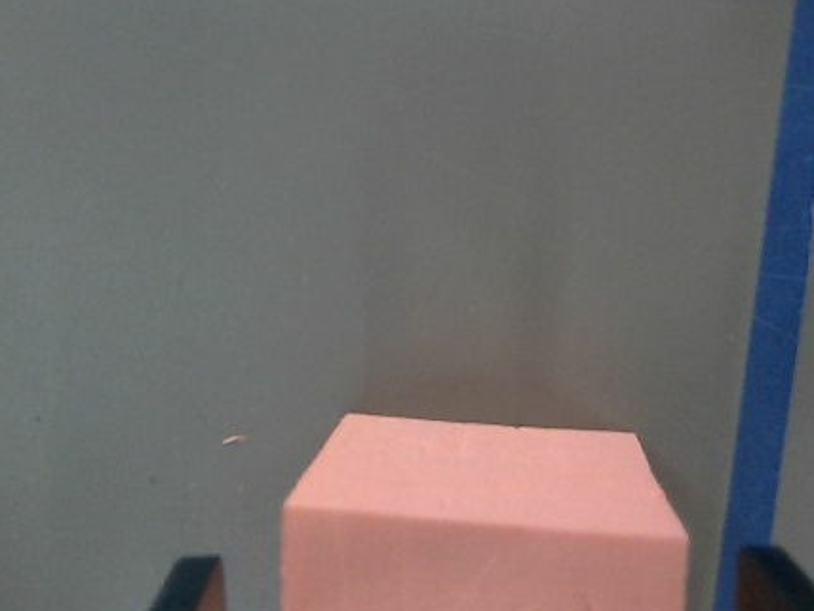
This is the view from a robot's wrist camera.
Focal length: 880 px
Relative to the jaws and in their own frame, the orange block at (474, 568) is 0.2 centimeters left, 1.6 centimeters up and 3.0 centimeters back.
